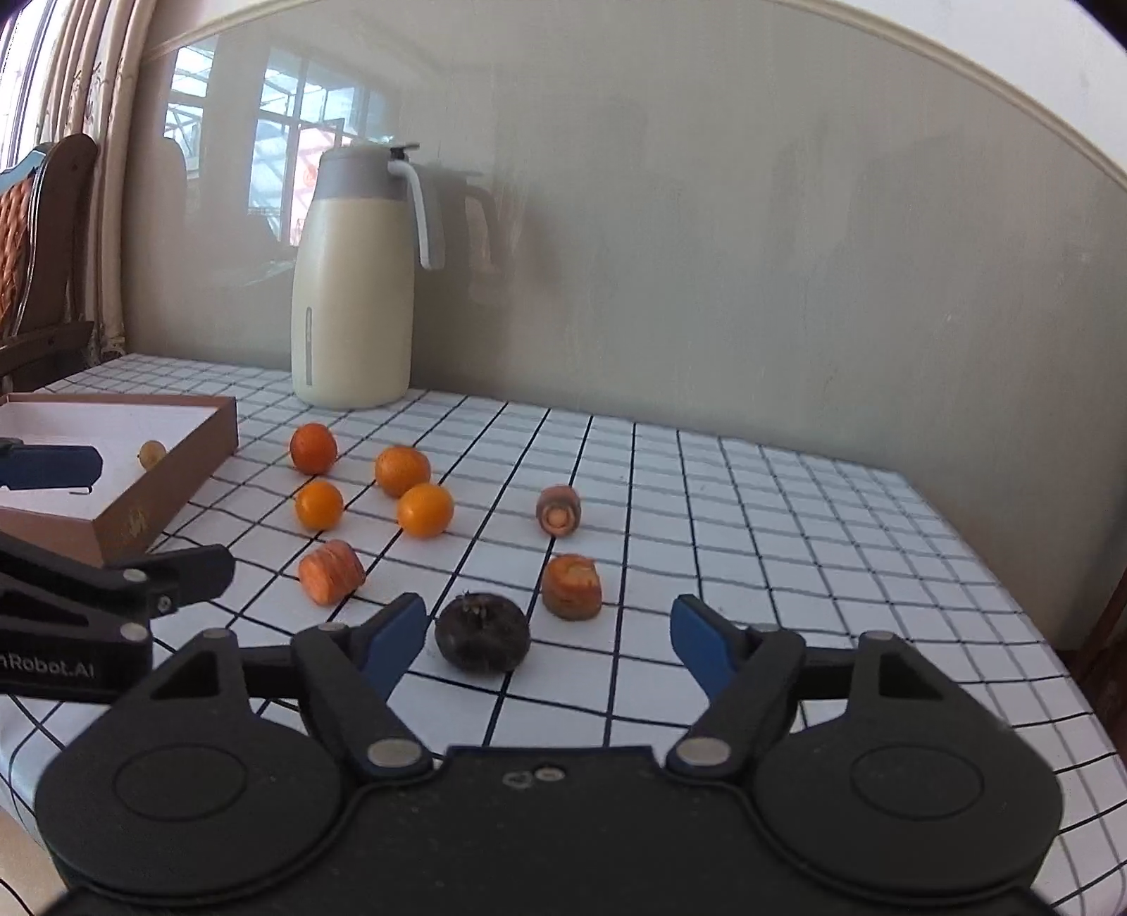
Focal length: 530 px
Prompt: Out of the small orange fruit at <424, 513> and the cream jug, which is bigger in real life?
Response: the cream jug

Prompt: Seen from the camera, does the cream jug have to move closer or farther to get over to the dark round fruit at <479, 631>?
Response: closer

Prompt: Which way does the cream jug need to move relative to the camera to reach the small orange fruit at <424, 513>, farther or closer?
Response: closer

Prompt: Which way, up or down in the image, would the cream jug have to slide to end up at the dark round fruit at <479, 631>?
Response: down

